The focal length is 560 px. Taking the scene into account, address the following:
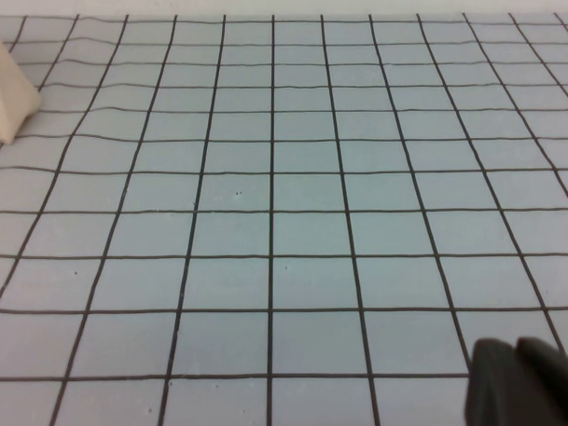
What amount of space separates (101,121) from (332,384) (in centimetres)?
30.0

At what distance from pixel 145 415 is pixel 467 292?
204mm

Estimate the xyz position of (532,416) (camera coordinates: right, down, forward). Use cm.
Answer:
(3.7, 3.0, 8.3)

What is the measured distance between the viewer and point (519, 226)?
0.400 metres

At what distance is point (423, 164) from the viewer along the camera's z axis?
449 millimetres

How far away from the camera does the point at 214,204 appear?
40.5 centimetres

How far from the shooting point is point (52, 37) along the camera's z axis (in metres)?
0.580

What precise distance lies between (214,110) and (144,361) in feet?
0.828

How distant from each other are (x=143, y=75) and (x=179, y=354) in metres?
0.312

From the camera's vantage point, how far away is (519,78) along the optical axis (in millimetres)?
557

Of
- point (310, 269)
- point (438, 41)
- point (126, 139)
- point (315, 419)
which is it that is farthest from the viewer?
point (438, 41)

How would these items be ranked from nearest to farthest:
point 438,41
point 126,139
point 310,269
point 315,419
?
point 315,419, point 310,269, point 126,139, point 438,41

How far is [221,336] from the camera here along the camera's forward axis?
323 millimetres

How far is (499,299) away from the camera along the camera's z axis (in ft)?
1.152

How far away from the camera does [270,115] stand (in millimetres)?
494

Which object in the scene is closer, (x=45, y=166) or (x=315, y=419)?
(x=315, y=419)

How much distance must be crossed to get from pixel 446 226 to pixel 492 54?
0.278 m

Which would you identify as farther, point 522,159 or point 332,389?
point 522,159

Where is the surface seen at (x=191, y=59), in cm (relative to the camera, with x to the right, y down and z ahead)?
(-9.0, -15.0, 56.0)

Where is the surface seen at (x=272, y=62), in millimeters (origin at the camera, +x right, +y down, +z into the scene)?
(-11, -147, 560)

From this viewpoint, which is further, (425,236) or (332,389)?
(425,236)

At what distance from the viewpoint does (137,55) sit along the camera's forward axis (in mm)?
561

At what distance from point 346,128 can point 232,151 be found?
101mm
